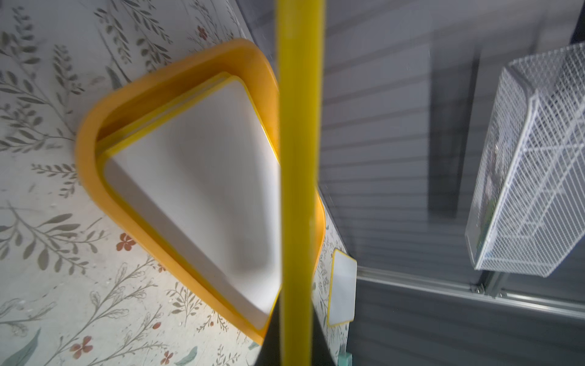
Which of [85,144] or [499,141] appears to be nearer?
[85,144]

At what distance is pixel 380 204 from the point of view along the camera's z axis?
1.970 ft

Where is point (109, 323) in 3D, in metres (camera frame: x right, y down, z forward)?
(-0.163, 0.117, 0.182)

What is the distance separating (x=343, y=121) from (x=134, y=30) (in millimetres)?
371

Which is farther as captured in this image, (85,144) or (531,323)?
(531,323)

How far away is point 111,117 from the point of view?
142mm

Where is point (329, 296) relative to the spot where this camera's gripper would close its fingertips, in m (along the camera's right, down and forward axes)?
(0.114, 0.270, 0.525)

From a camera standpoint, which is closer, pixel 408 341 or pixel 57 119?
pixel 57 119

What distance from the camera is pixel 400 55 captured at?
1.113 feet

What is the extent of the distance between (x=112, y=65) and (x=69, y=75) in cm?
3.5

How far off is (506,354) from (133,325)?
0.962m

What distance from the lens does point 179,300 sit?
0.236 meters

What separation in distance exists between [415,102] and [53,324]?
52.5 centimetres

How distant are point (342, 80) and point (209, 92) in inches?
10.33

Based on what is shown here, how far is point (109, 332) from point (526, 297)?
1044 millimetres

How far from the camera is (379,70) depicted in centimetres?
36.3

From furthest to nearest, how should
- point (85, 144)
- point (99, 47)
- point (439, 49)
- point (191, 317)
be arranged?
point (439, 49) > point (191, 317) > point (99, 47) > point (85, 144)

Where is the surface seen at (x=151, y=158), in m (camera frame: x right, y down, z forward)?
(-0.127, -0.020, 0.185)

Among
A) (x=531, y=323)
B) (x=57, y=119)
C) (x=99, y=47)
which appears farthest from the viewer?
(x=531, y=323)

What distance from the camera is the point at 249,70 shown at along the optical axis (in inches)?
11.00

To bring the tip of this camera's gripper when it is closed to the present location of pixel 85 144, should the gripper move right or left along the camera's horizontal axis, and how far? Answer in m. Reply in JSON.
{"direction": "left", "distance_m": 0.122}

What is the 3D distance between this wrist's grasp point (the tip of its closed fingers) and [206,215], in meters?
0.168

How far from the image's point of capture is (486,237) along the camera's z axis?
368 millimetres

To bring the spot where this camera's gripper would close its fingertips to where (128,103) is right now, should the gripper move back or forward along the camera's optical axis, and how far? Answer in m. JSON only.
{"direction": "forward", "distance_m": 0.049}

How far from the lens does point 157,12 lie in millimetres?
226

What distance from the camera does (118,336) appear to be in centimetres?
18.7

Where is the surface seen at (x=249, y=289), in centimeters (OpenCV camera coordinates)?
(-5.9, 13.9, 28.6)
